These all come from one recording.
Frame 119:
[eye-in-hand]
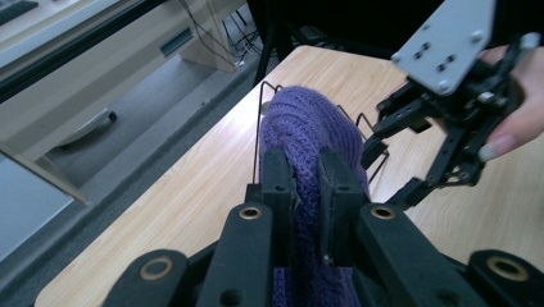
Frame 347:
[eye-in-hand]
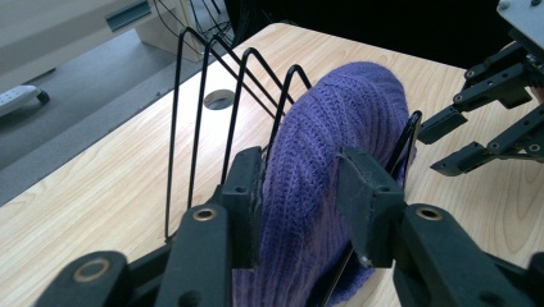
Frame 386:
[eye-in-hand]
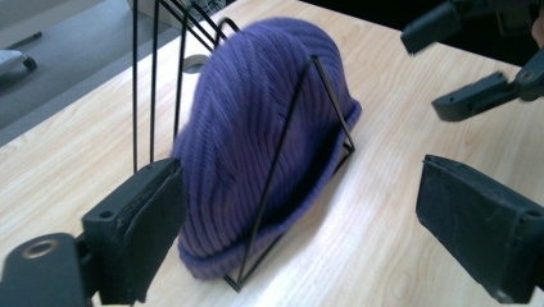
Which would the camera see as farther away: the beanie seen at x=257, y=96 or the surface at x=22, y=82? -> That's the surface at x=22, y=82.
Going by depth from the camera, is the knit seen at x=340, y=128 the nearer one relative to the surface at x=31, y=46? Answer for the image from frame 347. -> yep
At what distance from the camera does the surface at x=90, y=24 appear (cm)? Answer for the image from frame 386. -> I'd estimate 166.8 centimeters.
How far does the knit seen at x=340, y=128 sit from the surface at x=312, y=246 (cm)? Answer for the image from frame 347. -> Looks like 5.3 centimeters.
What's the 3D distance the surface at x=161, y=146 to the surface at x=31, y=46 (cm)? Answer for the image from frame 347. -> I get 103.8 centimeters.
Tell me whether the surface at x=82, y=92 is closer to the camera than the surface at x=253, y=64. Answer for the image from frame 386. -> nope
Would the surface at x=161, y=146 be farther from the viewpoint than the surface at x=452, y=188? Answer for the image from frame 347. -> yep
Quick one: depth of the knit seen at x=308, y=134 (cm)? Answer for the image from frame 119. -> 11.0 centimeters.
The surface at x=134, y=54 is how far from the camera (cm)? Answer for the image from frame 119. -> I'd say 133.8 centimeters.
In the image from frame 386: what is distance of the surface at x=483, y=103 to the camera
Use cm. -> 17.5 centimeters, roughly.
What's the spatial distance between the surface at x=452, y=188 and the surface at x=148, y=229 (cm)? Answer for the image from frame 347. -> I'd say 31.8 centimeters.
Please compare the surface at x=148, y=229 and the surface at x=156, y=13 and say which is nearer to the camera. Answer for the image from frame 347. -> The nearer one is the surface at x=148, y=229.
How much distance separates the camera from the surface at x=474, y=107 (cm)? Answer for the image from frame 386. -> Close to 17.8 centimeters.
